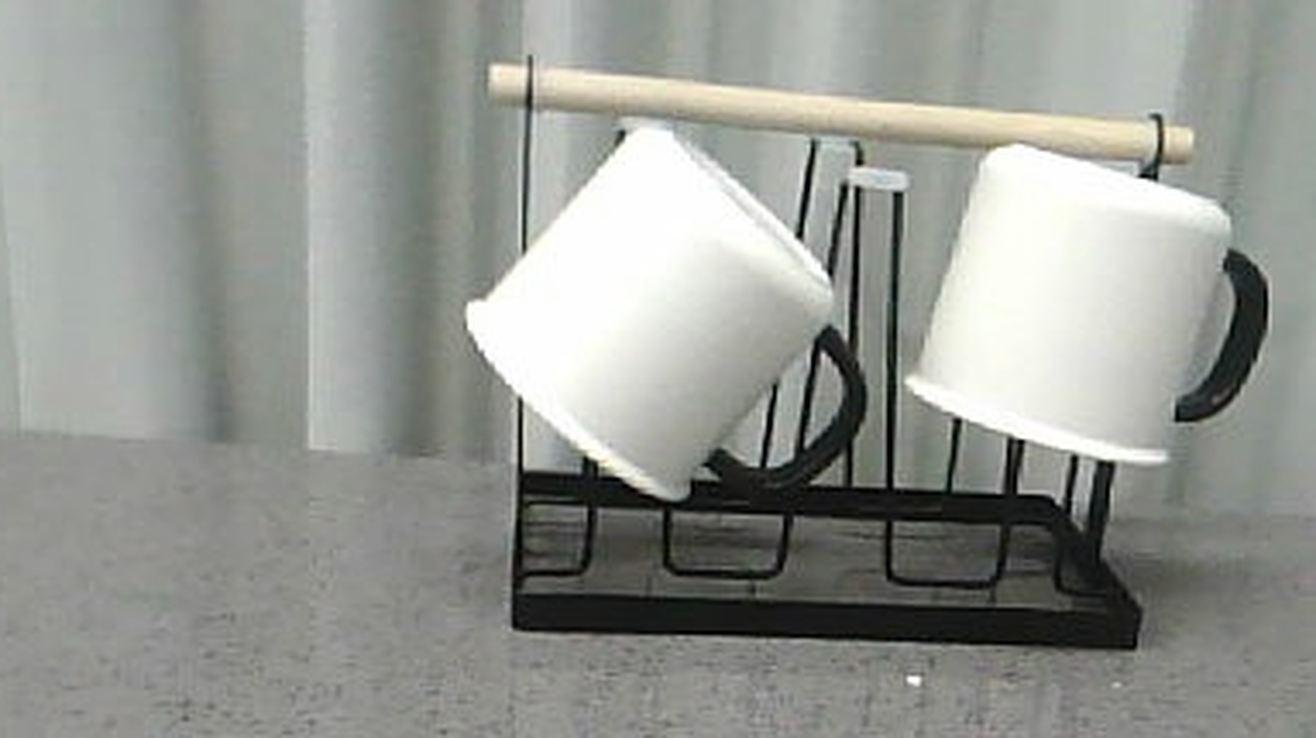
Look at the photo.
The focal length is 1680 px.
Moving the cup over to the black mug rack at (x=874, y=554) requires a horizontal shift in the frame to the left.
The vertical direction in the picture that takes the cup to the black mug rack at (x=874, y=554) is down.
